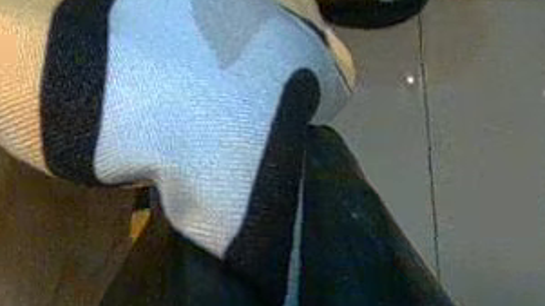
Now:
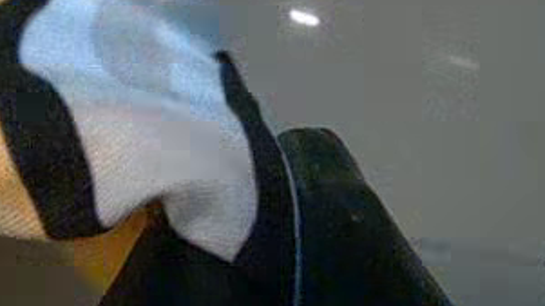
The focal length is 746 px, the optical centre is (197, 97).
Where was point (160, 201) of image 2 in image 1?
moved
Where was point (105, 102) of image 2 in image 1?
moved
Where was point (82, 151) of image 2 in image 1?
moved
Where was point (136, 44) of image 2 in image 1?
moved
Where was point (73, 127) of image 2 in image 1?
moved
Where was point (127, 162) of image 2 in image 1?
moved
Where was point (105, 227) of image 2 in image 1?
on the gripper
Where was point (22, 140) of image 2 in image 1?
on the gripper
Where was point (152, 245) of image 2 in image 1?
on the gripper
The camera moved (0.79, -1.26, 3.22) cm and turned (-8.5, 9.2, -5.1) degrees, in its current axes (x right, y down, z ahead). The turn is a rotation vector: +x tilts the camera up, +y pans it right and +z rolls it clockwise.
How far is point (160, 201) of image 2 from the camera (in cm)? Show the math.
Match in image 1: it moved, so can't triangulate
Depth ≈ 6.8 cm
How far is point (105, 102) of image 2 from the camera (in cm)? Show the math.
Match in image 1: it moved, so can't triangulate
Depth ≈ 7.0 cm
